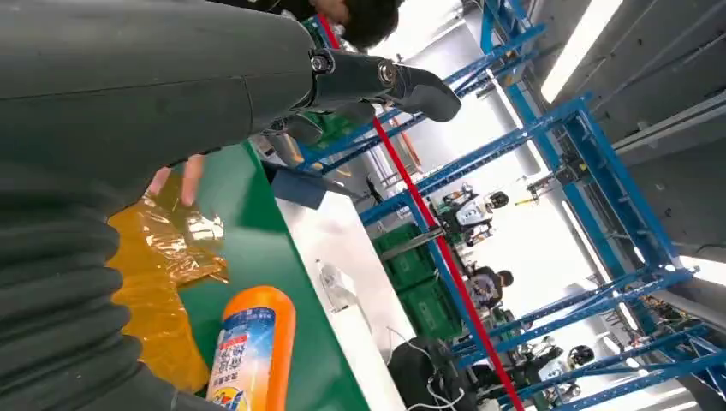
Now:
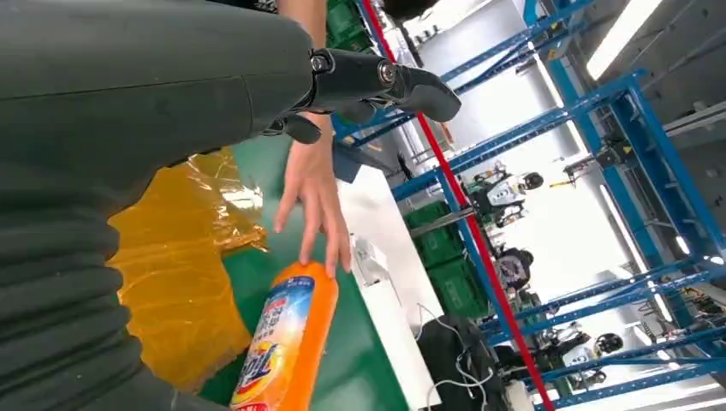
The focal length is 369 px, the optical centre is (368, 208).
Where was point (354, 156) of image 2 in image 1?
[318, 183]
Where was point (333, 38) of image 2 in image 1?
hidden
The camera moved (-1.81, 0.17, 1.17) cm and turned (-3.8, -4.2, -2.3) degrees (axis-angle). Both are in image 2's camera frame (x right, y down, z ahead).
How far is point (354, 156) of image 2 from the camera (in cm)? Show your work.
Same point in image 1: (318, 183)
Lens distortion: small
Corrected for the turn = (318, 183) rotated by (3.8, 4.2, 2.3) degrees = (347, 157)
Parallax in x = 347 - 354 = -7 px, too small to triangulate
Estimated depth ≈ 87.5 cm
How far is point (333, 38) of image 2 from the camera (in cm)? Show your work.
Same point in image 1: hidden, so can't triangulate
Estimated depth ≈ 276.7 cm
